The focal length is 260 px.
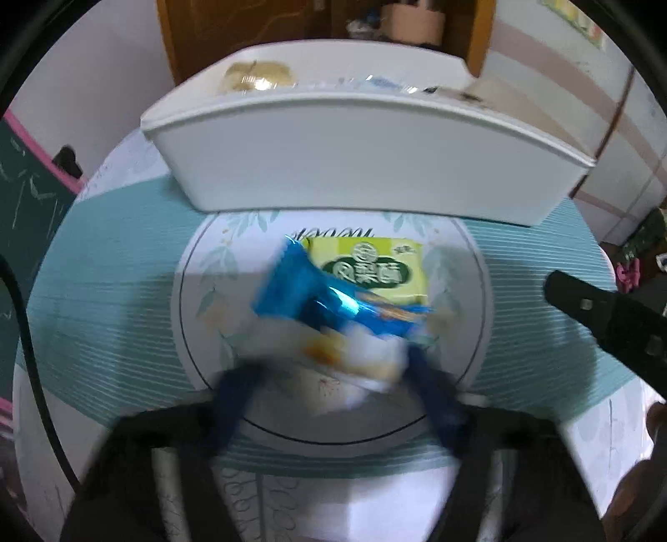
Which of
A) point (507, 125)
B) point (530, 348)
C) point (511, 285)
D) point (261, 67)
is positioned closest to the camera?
point (507, 125)

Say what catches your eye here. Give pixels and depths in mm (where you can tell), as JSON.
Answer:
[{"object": "green snack packet", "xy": [371, 269], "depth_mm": 126}, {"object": "blue snack packet", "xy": [329, 317], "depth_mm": 115}, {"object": "white bin", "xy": [354, 166], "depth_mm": 126}, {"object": "chalkboard", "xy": [25, 208]}, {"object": "round white placemat", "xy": [208, 300], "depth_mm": 132}]

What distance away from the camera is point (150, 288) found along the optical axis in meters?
0.137

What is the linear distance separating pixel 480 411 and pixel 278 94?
14.5 cm

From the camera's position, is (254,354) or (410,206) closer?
(254,354)

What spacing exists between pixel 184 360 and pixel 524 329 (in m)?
0.196

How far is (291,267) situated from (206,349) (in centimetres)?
6.2

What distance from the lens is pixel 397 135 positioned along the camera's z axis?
10.5 cm

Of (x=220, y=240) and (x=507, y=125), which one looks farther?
(x=220, y=240)

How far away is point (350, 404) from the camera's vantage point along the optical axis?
107 millimetres

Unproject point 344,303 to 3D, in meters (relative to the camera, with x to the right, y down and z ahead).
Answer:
(0.006, 0.009, 0.112)

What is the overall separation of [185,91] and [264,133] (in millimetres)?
150

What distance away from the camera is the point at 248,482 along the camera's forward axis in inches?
3.45

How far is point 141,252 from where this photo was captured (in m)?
0.153

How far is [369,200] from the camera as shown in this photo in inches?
5.94

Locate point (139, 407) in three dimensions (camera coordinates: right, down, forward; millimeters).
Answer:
(-108, 70, 100)

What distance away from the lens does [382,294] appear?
120 mm

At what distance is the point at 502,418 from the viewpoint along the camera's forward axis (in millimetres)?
61
